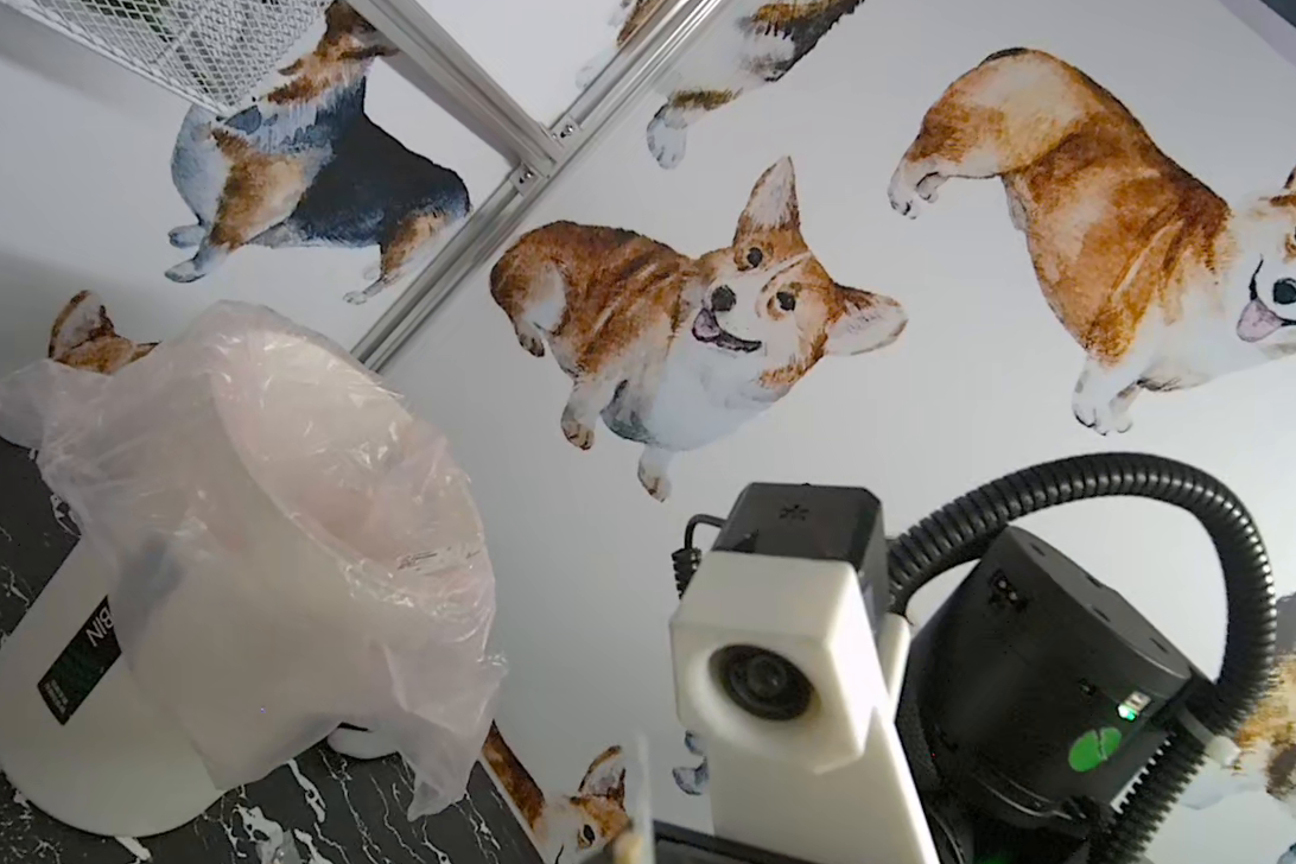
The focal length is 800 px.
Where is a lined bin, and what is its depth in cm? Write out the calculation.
Position in the image: (213, 645)
Opposite edges: (241, 784), (258, 306)
Apparent size = √((258 - 241)² + (784 - 306)²) = 478 px
Actual size ≈ 24.2 cm
Depth = focal length × actual size / apparent size = 800 × 24.2 / 478 = 40.5 cm
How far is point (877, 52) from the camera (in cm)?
76.6
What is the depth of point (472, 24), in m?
0.666
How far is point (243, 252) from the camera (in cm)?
69.7
